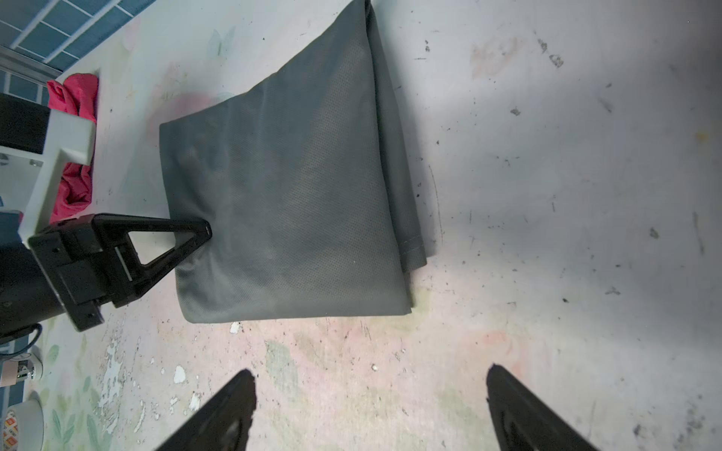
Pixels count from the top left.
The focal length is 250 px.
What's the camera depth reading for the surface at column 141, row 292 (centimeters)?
Approx. 19.2 cm

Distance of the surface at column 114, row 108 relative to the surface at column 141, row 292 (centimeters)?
Approx. 36.5 cm

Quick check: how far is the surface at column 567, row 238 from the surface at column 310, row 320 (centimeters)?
Approx. 18.2 cm

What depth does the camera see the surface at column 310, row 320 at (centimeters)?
Approx. 20.7 cm

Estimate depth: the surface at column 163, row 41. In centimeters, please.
Approx. 33.9 cm

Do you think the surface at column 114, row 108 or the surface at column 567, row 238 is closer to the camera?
The surface at column 567, row 238

